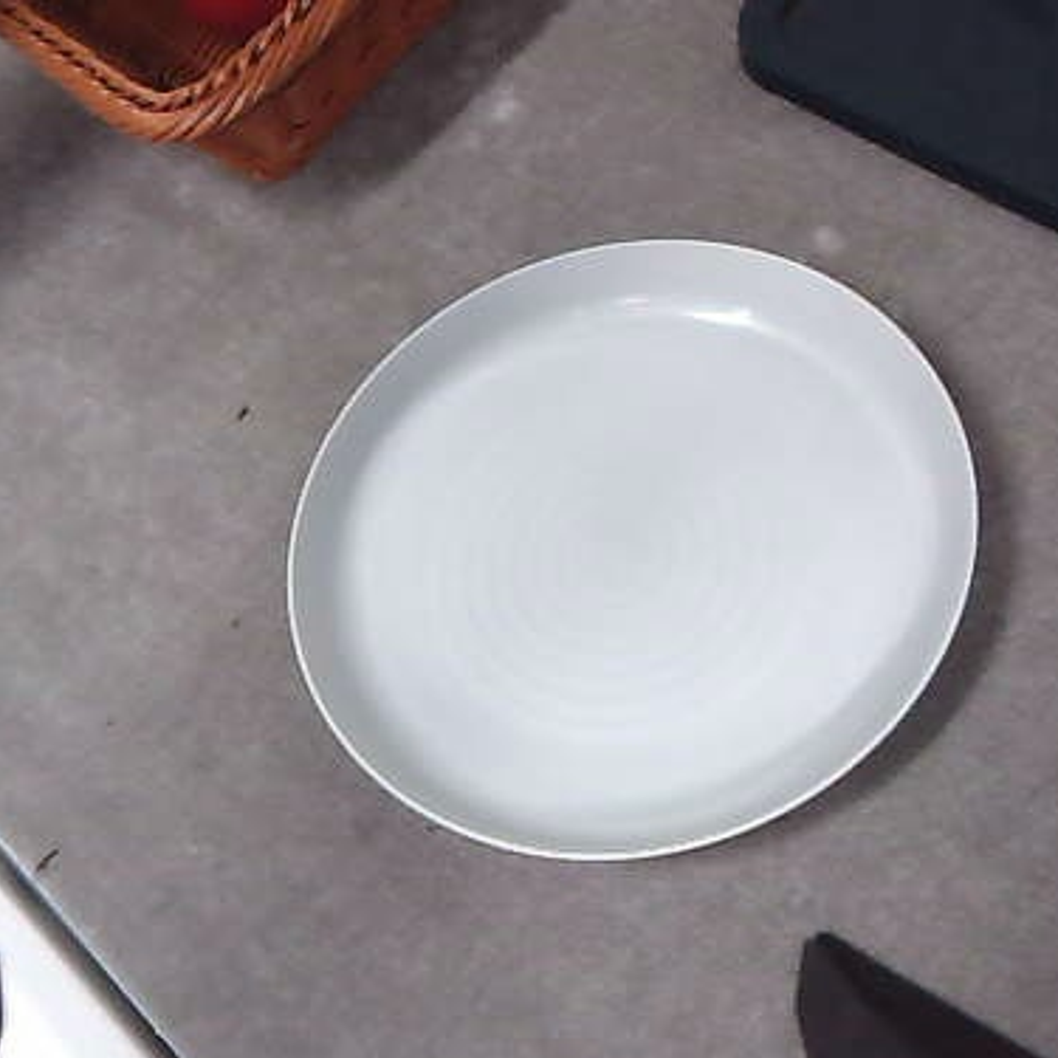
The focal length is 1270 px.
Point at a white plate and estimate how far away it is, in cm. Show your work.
Position in the image: (633, 537)
Endpoints: (292, 550), (974, 550)
Apparent span = 974 - 292 = 682 px
Physical span ≈ 18.5 cm
Depth = focal length * physical span / apparent span = 1270 * 18.5 / 682 = 34.5 cm
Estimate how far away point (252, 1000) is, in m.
0.351
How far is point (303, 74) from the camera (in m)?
0.415
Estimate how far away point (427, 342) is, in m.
0.389
